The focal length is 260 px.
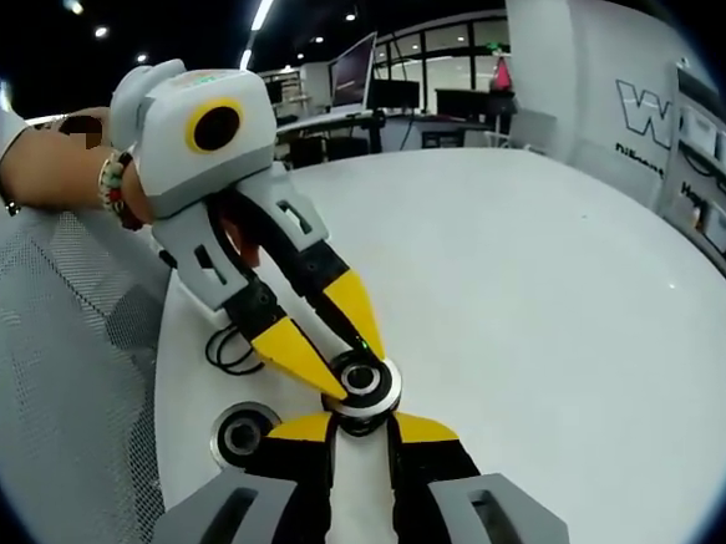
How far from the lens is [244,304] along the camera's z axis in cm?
10.9

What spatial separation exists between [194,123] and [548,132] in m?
2.39

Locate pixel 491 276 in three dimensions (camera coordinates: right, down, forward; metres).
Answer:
(0.113, 0.004, 0.214)

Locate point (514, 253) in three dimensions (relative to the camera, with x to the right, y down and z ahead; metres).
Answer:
(0.158, -0.021, 0.242)

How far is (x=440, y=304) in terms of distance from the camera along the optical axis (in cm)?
19.1

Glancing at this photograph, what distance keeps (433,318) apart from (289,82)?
18.287 ft

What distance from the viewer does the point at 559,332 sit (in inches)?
6.15

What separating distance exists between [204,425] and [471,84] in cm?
394.3

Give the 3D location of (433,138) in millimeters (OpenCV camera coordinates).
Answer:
(566, -1075, 1873)

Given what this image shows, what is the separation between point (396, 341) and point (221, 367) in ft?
0.39

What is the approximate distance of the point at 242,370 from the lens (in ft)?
0.49

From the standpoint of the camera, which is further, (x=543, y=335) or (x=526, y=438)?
(x=543, y=335)

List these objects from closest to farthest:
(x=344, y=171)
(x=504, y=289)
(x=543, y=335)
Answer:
(x=543, y=335) → (x=504, y=289) → (x=344, y=171)

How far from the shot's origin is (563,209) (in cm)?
34.3

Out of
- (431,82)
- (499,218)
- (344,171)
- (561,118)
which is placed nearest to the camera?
(499,218)

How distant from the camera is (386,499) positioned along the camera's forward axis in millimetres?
88

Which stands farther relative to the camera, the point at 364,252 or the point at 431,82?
the point at 431,82

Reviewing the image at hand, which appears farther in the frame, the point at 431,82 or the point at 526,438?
the point at 431,82

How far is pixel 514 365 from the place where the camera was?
142 millimetres

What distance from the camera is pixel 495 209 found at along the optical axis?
0.33 meters

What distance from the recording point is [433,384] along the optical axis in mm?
139

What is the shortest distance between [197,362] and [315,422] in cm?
11.8

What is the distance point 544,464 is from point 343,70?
1.00m
